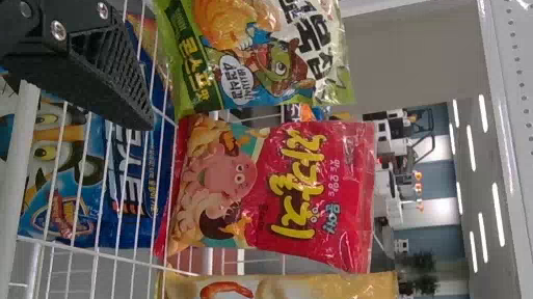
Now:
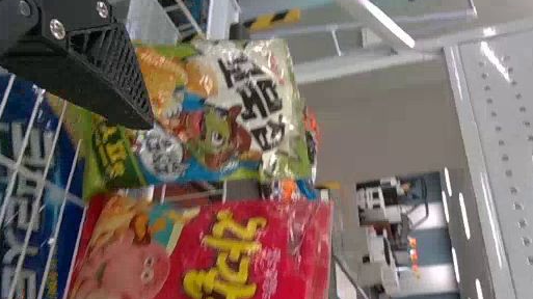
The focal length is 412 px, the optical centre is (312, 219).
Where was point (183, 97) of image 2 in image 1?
[253, 32]
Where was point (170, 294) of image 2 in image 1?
[258, 192]
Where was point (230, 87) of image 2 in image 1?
[289, 23]
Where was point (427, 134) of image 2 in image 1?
[440, 64]
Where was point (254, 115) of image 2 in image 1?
[309, 48]
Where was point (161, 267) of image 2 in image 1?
[250, 172]
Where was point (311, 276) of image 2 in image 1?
[362, 181]
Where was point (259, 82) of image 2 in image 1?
[312, 17]
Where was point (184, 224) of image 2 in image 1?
[264, 139]
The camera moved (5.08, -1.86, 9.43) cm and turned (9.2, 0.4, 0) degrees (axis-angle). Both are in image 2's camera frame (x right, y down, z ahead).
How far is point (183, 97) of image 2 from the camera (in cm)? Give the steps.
Match in image 1: (253, 32)
Lens distortion: small
Without the rotation = (253, 32) rotated by (-9.2, -0.4, 0) degrees = (253, 107)
Parallax in x = 253 - 183 = 70 px
Pixels from centre = 253 - 312 = -59 px
Depth = (focal length × move right - pixels from centre × move ahead) / parallax = (412 × 5.08 - (-59) × 9.43) / 70 = (2092.96 - (-556.37)) / 70 = 2649.33 / 70 = 37.8 cm
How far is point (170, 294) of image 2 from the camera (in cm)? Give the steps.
Match in image 1: (258, 192)
Lens distortion: small
Without the rotation = (258, 192) rotated by (-9.2, -0.4, 0) degrees = (255, 258)
Parallax in x = 255 - 170 = 85 px
Pixels from centre = 255 - 312 = -57 px
Depth = (focal length × move right - pixels from centre × move ahead) / parallax = (412 × 5.08 - (-57) × 9.43) / 85 = (2092.96 - (-537.51)) / 85 = 2630.47 / 85 = 30.9 cm
